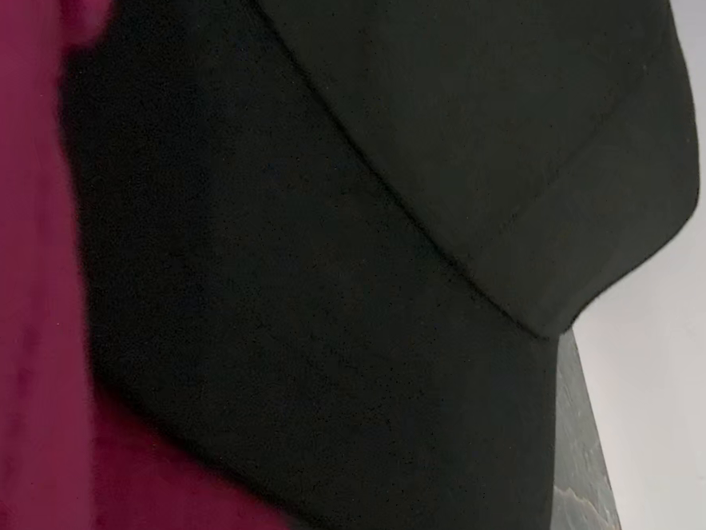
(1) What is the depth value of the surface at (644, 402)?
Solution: 0.255 m
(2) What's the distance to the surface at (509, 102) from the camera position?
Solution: 0.172 m
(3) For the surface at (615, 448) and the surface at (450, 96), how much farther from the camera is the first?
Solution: 0.082 m
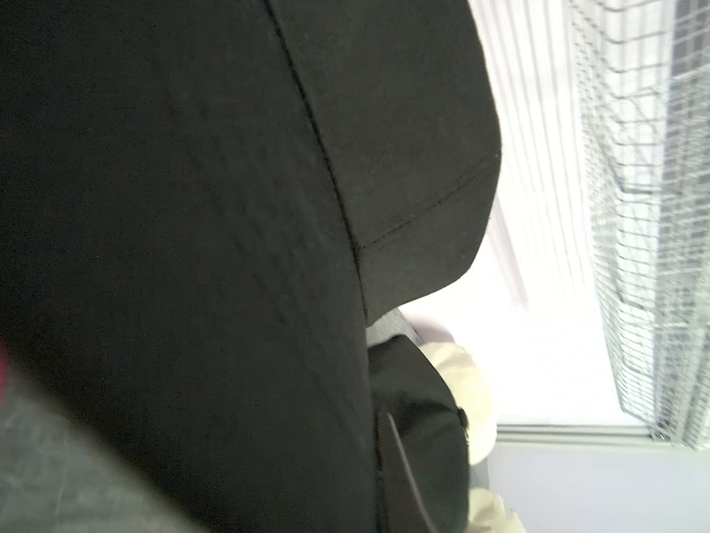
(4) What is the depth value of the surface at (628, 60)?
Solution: 0.259 m
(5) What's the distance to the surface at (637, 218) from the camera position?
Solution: 0.354 m
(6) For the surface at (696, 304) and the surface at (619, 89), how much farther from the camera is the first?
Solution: 0.127 m
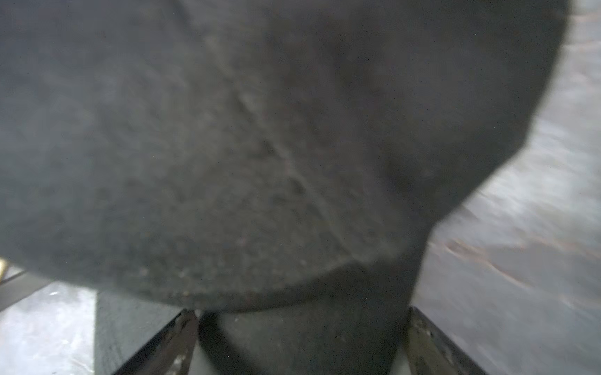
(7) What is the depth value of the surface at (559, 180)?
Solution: 0.089 m
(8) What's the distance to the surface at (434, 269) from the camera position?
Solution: 0.099 m
